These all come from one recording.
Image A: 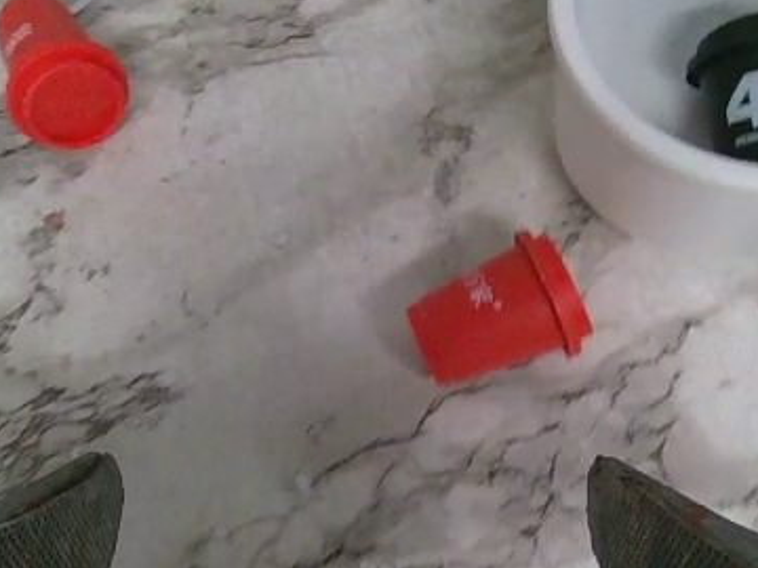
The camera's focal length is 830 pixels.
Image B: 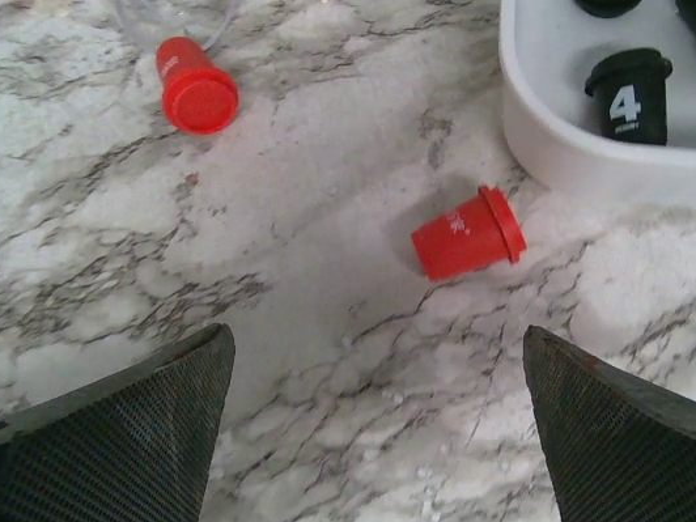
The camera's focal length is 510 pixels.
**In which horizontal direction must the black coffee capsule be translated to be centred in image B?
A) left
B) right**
A)

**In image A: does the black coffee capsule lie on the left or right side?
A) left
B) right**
B)

